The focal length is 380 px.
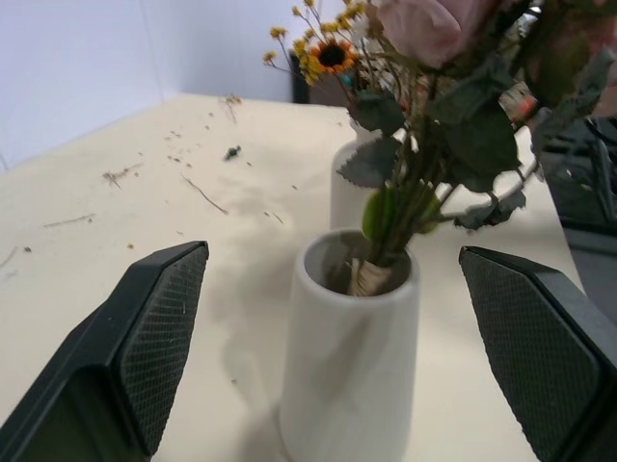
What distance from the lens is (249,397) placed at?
10.23 inches

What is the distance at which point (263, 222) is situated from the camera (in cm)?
45.3

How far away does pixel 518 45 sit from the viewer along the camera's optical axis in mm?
124

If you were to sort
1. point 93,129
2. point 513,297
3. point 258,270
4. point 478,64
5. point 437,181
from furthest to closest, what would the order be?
point 93,129
point 258,270
point 437,181
point 478,64
point 513,297

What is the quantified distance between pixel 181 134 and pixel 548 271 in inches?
29.65

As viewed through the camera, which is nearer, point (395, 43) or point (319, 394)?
point (395, 43)

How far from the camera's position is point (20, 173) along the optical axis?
1.937 feet

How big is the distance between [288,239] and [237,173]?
0.186 meters

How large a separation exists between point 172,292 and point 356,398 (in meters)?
0.134

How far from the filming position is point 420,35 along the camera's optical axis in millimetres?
125

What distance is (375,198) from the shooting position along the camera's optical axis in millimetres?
177

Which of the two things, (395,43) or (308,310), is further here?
(308,310)

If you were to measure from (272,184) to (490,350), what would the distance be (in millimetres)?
467

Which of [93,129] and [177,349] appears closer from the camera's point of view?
[177,349]

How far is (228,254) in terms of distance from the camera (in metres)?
0.401

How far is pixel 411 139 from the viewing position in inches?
6.21

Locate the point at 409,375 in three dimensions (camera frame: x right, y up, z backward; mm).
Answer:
(51, -73, -193)

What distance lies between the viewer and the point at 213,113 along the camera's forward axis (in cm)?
85.9

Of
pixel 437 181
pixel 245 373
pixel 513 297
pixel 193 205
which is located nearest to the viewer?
pixel 513 297

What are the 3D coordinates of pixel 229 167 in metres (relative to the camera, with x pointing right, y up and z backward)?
(-0.120, 0.099, -0.581)

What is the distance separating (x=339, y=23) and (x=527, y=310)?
28.5 centimetres

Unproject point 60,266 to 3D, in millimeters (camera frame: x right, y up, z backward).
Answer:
(-257, -35, -389)

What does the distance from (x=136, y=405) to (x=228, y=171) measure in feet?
1.731
